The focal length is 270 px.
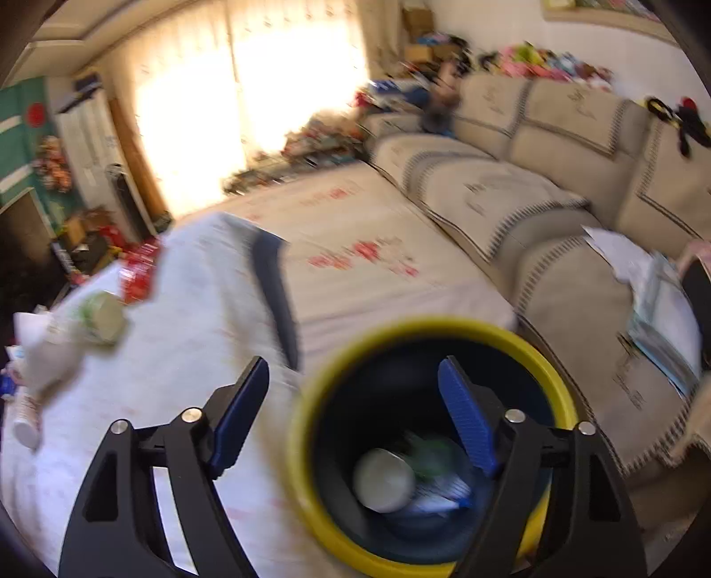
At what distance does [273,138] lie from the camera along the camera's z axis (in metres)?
2.250

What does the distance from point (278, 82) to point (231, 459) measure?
2767 millimetres

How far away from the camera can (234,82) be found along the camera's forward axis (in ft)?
5.827

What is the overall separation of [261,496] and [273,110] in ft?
9.039

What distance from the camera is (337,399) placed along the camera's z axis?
0.225 meters

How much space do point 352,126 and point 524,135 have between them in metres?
1.692

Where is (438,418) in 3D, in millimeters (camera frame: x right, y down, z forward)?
(98, 147, 282)

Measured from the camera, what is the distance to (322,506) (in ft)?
0.483

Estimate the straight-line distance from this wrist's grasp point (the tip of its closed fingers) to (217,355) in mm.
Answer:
126

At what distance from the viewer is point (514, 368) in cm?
21.5

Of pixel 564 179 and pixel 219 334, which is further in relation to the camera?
pixel 564 179

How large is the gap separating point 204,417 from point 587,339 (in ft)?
2.329

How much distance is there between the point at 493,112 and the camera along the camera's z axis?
4.046 ft

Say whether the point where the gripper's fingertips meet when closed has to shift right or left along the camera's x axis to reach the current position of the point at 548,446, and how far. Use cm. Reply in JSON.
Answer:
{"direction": "right", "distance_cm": 5.6}

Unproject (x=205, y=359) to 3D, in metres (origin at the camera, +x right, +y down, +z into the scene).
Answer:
(-0.118, 0.054, 0.190)

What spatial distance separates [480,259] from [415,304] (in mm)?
307

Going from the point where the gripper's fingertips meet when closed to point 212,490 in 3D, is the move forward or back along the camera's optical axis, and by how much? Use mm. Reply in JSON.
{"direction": "back", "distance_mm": 82}

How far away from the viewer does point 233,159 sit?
2.248 metres

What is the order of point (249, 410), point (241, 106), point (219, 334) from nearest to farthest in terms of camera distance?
point (249, 410), point (219, 334), point (241, 106)

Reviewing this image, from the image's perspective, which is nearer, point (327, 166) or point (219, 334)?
point (219, 334)

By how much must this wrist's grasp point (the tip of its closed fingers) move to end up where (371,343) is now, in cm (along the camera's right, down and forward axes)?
(1.4, 1.0, 11.3)

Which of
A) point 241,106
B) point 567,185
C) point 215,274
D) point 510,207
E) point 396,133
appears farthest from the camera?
point 241,106

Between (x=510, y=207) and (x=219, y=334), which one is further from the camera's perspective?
(x=510, y=207)

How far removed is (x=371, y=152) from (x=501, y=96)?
1.045 meters

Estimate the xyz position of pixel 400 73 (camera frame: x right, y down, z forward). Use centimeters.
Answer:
(42.7, -202.0, 191.3)

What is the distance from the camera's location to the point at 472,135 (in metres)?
1.450

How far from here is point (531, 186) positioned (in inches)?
32.19
